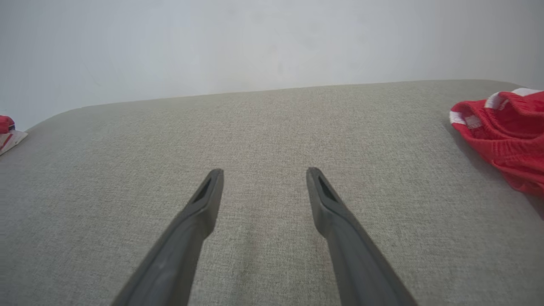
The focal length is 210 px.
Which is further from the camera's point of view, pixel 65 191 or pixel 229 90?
pixel 229 90

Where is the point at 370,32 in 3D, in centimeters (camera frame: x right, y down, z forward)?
(21.3, -29.9, 44.5)

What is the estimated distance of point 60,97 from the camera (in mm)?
681

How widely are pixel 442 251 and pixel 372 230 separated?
1.76 inches

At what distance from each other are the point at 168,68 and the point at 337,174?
1.928 ft

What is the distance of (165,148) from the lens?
0.260 metres

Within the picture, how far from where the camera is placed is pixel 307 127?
0.839ft

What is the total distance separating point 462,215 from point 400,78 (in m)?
0.451

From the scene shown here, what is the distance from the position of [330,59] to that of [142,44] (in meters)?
0.494

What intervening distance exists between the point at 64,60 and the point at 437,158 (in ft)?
3.093

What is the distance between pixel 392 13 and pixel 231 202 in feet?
1.671

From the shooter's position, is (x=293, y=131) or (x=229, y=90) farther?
(x=229, y=90)

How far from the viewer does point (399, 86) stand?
33.9 cm

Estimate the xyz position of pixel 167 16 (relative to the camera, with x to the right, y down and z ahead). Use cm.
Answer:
(-25.6, -37.3, 49.3)

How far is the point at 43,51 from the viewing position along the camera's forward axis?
0.590 meters

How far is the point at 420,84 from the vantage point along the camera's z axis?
0.340 metres

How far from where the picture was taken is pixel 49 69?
0.624 metres

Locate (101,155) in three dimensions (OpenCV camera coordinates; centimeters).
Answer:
(-22.4, -1.9, 26.7)

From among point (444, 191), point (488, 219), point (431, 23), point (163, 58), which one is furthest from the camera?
point (163, 58)

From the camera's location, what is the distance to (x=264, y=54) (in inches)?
20.09

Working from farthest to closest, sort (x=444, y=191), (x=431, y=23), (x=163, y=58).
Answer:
(x=163, y=58) > (x=431, y=23) > (x=444, y=191)

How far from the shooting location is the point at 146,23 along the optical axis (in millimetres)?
509

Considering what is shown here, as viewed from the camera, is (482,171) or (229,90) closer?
(482,171)
